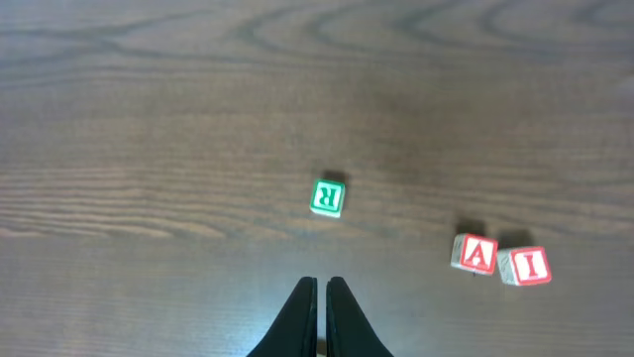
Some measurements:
From the camera, how far is the green block (millimetres)? Digits only.
Answer: 316
I'm wondering whether the green block is less wide than 44 millimetres. (Y/N)
Answer: Y
